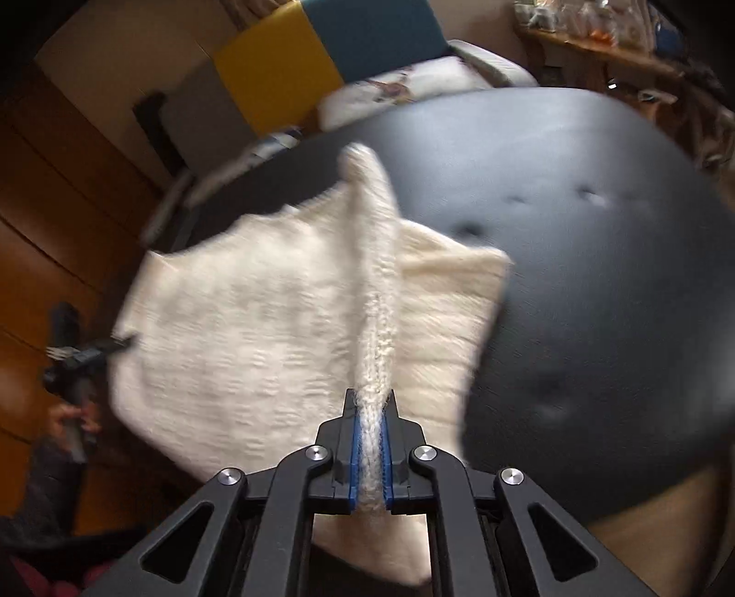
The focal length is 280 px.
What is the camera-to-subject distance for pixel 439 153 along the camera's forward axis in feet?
0.839

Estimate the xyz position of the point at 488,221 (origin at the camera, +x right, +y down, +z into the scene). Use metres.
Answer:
(0.096, -0.076, 0.196)

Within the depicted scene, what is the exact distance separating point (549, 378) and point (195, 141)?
1.281 m

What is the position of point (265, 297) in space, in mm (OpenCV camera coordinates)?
(-78, -17, 210)

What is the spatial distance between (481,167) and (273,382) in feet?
0.847

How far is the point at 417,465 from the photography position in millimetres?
71

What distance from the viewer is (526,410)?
0.132m

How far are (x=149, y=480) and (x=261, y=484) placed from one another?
0.319 m

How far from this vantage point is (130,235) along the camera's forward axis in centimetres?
105.3

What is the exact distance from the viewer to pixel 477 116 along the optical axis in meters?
0.266

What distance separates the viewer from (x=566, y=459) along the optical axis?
4.33 inches

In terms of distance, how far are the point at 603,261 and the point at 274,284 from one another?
0.248 meters

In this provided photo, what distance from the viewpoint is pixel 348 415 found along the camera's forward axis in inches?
3.78

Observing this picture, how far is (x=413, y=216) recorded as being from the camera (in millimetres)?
227

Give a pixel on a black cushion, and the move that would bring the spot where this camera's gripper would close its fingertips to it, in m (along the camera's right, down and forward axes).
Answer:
(597, 275), offset (0.156, -0.066, 0.012)

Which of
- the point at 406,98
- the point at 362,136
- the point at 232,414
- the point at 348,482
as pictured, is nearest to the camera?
the point at 348,482

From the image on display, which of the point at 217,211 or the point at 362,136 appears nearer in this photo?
the point at 362,136

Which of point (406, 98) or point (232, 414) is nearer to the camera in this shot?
point (232, 414)
